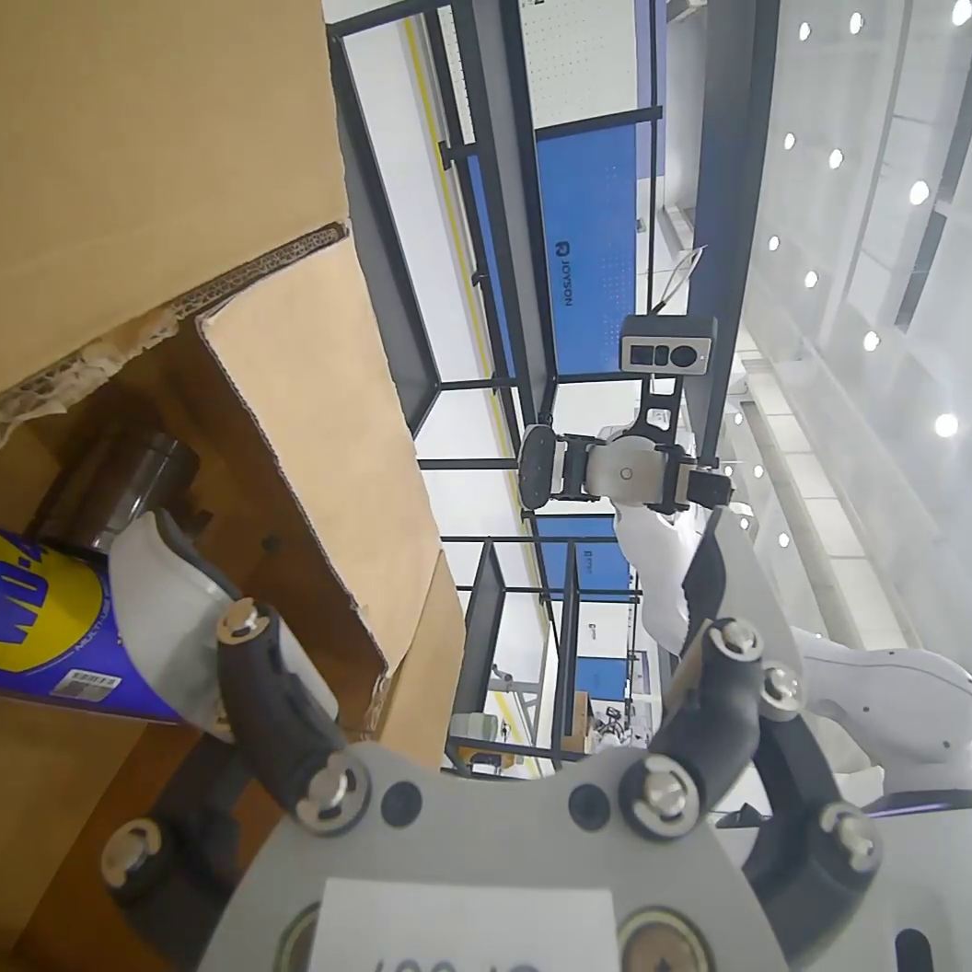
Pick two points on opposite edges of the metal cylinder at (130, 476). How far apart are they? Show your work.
Real span ~ 7.1 cm
Opposite edges: (62, 542), (171, 437)
Span in the image = sqrt((171 - 62)**2 + (542 - 437)**2) = 151 px
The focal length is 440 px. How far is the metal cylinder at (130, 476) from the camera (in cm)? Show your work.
Distance from the camera = focal length * real span / span in the image = 440 * 7.1 / 151 = 20.7 cm
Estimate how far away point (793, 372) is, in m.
5.560
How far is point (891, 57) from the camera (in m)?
3.350
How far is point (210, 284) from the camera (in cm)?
14.3
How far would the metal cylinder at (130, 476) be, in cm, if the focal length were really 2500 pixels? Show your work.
Distance from the camera = focal length * real span / span in the image = 2500 * 7.1 / 151 = 117.5 cm
